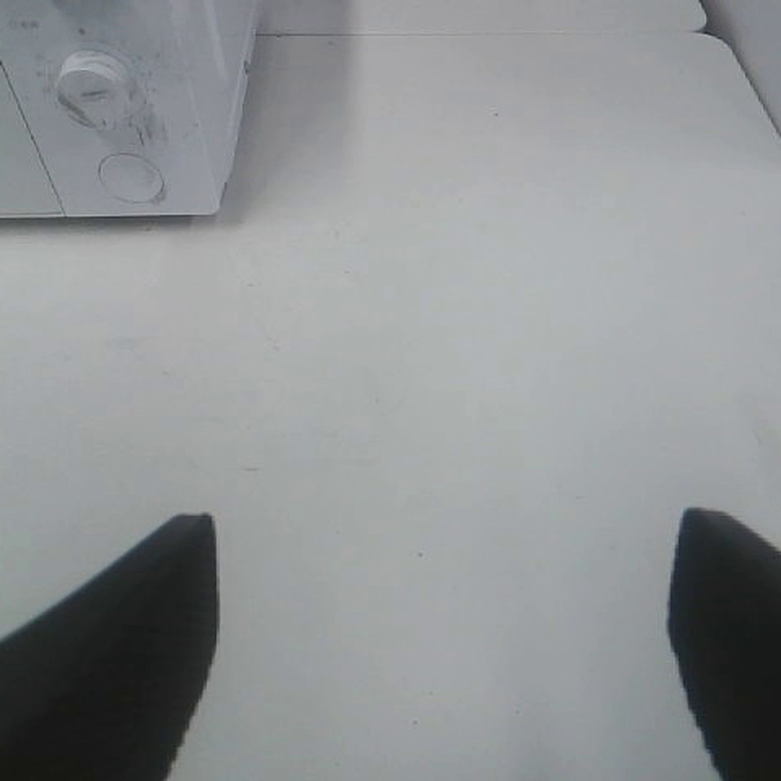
**Please state the horizontal and vertical adjustment that aligns the gripper's axis with the larger white power knob.**
Left 171 millimeters and up 52 millimeters.

**Estimate depth: the round white button located at [132, 179].**
Around 485 millimeters.

**Robot self-check: advance 600 millimeters in gripper direction; still short of the larger white power knob? Return a boolean.**
False

**Which way, and how far, should the hand shift sideways to be centered on the round white button located at [132, 179]?**
Left 177 millimeters.

